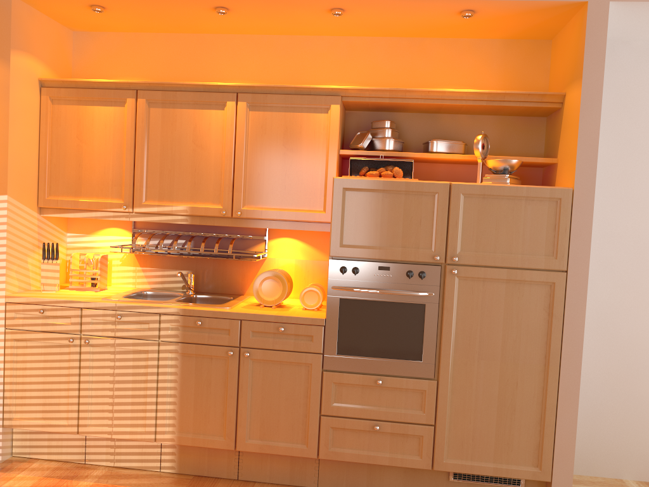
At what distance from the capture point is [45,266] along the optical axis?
3.34 metres

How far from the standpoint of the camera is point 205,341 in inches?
119

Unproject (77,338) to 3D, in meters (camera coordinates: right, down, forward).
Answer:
(-1.37, 0.52, 3.10)

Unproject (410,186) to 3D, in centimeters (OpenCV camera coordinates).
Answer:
(44, -29, 286)

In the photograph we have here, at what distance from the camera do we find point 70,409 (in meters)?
3.13

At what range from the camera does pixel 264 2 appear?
2961 millimetres

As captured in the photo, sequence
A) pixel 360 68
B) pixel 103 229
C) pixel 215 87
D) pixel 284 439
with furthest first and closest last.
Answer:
pixel 103 229 > pixel 360 68 > pixel 215 87 > pixel 284 439

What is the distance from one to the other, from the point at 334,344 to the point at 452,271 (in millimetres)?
717

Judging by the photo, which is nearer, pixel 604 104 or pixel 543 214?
pixel 543 214

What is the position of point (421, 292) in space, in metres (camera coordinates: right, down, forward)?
(0.50, 0.25, 2.89)

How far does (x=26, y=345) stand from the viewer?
3148 millimetres

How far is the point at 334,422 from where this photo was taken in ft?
9.72

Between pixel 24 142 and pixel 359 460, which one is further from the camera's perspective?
pixel 24 142

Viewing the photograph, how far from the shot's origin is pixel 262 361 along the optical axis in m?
3.00

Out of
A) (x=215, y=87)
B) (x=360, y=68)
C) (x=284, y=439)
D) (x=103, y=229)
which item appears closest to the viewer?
(x=284, y=439)

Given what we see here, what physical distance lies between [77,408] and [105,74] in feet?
6.80

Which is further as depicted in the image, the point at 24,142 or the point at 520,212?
the point at 24,142

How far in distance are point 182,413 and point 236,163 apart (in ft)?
4.66

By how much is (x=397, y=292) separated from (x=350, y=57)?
1533 millimetres

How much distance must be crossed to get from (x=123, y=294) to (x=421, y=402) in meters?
1.81

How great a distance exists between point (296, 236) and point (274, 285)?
0.45 metres

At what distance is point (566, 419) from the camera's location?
2.83 meters

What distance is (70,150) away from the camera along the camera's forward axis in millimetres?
3348
